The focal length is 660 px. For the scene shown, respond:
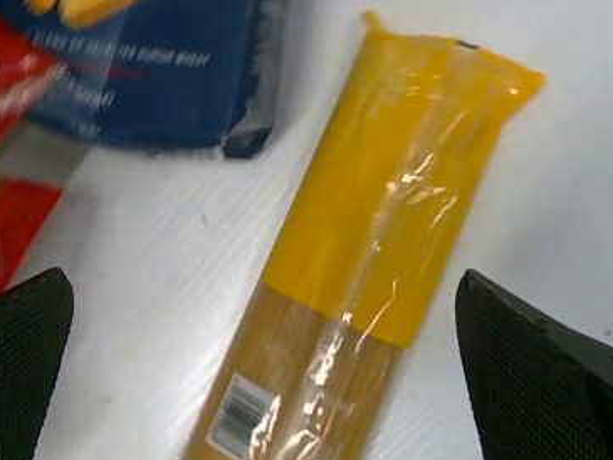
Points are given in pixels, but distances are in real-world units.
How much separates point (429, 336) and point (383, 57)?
13.9 cm

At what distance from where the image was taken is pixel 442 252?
317 mm

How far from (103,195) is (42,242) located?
0.150ft

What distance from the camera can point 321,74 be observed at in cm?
34.8

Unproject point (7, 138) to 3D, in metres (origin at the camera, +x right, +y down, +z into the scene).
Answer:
(-0.171, -0.052, 0.369)

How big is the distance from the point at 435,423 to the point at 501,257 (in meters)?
0.088

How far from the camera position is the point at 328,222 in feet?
1.041

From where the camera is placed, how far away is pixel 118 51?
0.300 metres

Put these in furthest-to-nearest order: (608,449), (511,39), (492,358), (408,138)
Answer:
(511,39), (408,138), (492,358), (608,449)

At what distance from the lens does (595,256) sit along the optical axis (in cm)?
32.1

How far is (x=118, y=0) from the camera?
0.979 feet

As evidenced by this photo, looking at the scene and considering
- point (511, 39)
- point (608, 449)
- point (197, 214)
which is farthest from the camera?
point (197, 214)

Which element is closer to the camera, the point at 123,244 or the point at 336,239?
the point at 336,239

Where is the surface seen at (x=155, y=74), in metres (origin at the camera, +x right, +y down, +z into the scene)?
(-0.069, -0.071, 0.296)

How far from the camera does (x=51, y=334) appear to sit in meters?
0.139

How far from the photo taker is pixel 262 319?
12.84 inches

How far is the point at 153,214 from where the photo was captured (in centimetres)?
36.2

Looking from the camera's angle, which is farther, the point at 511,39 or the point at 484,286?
the point at 511,39

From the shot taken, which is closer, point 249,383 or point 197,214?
point 249,383

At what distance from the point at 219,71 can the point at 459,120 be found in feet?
0.371

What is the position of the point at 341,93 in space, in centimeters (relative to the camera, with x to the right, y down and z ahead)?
(1.8, -6.9, 33.1)

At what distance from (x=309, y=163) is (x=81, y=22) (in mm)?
128

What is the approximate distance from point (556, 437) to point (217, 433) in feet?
0.832
